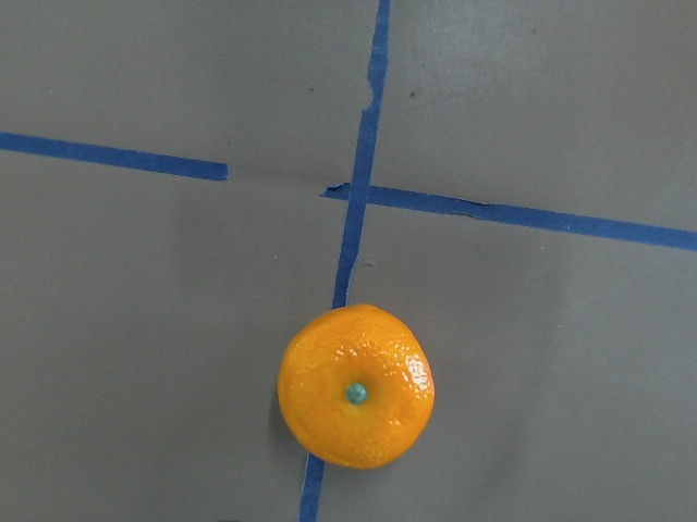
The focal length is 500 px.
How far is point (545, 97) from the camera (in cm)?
27.1
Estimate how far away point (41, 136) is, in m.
0.278
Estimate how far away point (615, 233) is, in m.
0.269
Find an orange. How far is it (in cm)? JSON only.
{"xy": [356, 392], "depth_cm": 21.4}
